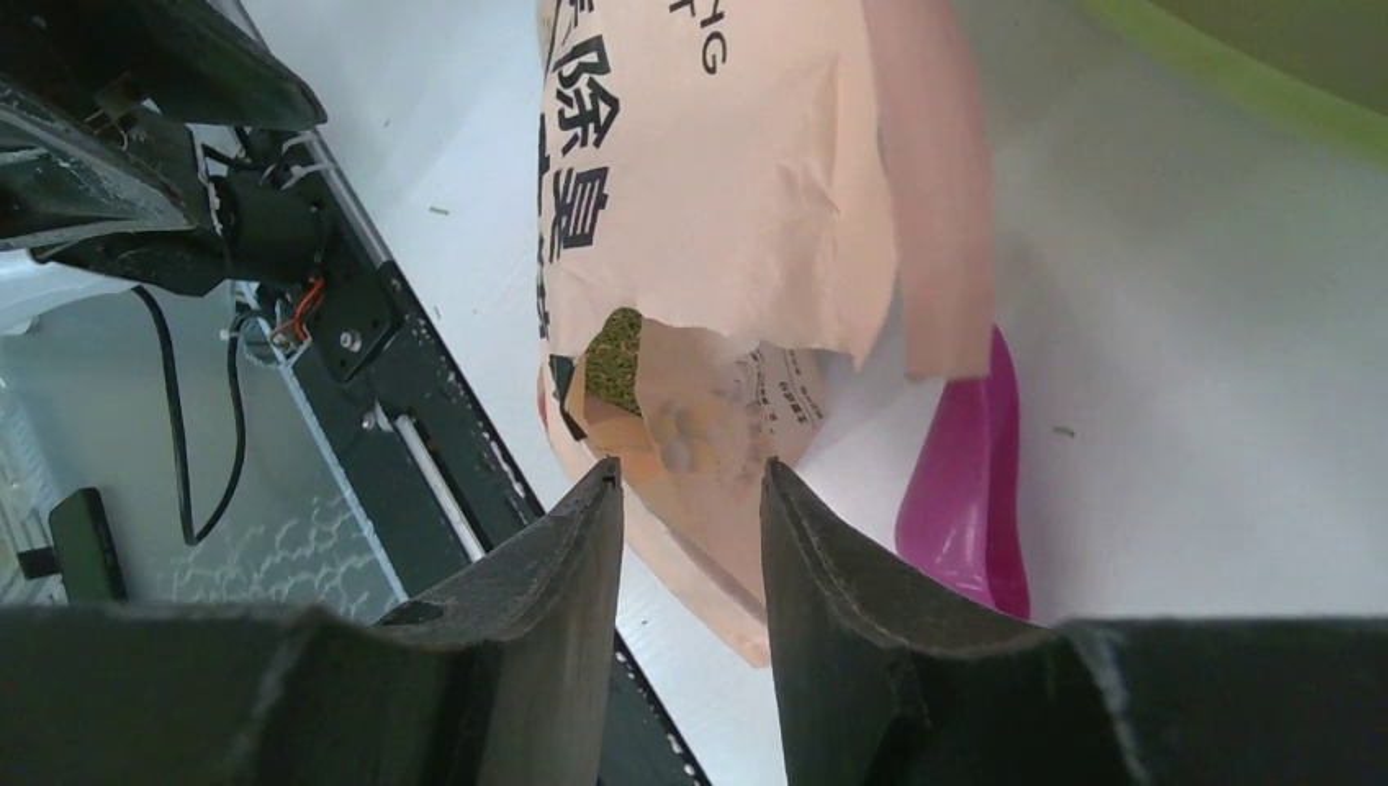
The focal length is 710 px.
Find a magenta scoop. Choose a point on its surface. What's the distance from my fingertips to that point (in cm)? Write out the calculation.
Where the fingertips would meet: pixel (692, 473), depth ≈ 14.9 cm
Magenta scoop: pixel (956, 519), depth ≈ 26.1 cm
Ahead = object depth − fingertip depth = 26.1 − 14.9 = 11.2 cm
Right of the fingertips ≈ 9.7 cm
Down from the fingertips ≈ 3.0 cm
Distance = √(ahead² + right² + down²) = √(11.2² + 9.7² + 3.0²) = 15.1 cm
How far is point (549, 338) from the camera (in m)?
0.17
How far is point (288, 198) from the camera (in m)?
0.45
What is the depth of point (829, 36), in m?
0.12
